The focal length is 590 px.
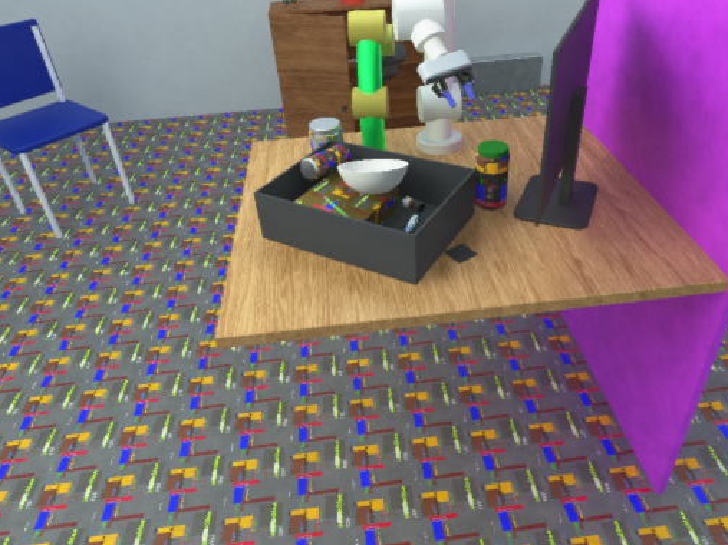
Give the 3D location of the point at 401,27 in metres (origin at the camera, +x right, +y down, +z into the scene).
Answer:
(0.085, -0.555, 1.306)

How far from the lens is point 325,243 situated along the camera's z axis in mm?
1263

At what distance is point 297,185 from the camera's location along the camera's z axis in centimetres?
142.0

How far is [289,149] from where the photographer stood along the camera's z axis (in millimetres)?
1737

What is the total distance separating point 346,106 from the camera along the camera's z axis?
2.765m

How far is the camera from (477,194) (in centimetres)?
138.0

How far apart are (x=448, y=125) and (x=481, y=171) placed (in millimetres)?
335

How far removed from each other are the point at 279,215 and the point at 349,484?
32.02 inches

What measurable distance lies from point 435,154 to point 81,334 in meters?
1.509

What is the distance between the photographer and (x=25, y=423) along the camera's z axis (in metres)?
1.934

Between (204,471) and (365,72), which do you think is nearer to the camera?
(365,72)

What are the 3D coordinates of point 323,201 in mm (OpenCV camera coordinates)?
(-90, -162, 1331)

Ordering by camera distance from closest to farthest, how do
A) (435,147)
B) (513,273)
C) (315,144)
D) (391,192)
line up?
(513,273) < (391,192) < (315,144) < (435,147)

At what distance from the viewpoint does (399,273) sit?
119.2cm

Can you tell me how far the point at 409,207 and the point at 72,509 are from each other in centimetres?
124.3

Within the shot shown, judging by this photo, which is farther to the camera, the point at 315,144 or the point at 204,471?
the point at 204,471

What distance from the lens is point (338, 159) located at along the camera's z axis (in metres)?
1.391

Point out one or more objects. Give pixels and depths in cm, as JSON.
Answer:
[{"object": "monitor", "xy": [565, 132], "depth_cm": 123.8}, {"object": "jar", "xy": [491, 175], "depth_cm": 132.5}, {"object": "bowl", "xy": [375, 178], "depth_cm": 126.3}, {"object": "can", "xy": [325, 162], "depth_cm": 135.6}]
